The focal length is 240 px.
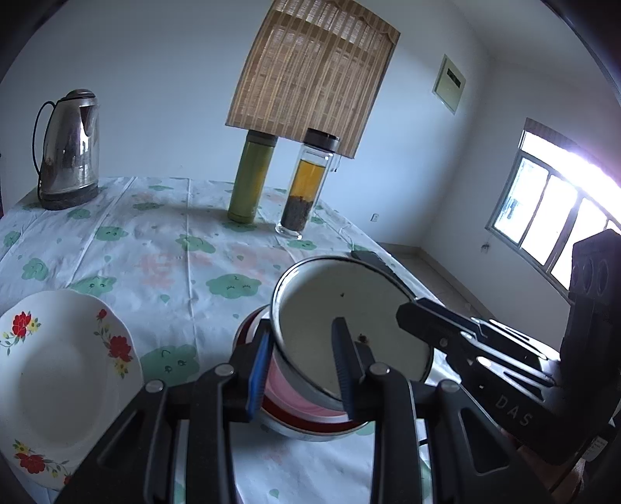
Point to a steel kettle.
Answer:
[70, 151]

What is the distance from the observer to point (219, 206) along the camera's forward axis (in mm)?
495

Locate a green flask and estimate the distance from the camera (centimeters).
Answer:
(252,178), 42.4 centimeters

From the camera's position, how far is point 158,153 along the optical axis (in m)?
1.297

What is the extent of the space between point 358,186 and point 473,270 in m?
1.956

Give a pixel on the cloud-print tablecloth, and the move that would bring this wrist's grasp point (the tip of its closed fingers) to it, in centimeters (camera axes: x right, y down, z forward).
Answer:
(163, 252), offset (-20.2, -5.3, 17.0)

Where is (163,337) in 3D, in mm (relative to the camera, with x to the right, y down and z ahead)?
(-137, 71, 196)

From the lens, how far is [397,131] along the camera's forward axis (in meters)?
1.993

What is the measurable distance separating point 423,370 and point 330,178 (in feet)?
6.940

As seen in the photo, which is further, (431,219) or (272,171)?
(431,219)

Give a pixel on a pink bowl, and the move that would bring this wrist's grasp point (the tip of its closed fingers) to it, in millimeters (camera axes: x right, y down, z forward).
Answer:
(287,396), offset (-9, 46, 0)

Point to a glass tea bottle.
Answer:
(307, 182)

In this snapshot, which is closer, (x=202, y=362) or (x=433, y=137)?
(x=202, y=362)

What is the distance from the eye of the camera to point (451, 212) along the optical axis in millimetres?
2827

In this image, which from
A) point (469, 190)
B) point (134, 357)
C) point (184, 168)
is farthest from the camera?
point (469, 190)

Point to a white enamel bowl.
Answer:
(349, 314)

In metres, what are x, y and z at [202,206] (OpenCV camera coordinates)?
(-0.219, -0.127, 0.469)

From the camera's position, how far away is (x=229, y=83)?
1.223 m

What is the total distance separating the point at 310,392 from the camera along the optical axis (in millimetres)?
99

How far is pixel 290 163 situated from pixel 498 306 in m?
2.981

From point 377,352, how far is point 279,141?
1.846m

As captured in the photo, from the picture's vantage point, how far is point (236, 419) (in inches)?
2.59

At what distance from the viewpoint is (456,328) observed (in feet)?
0.363
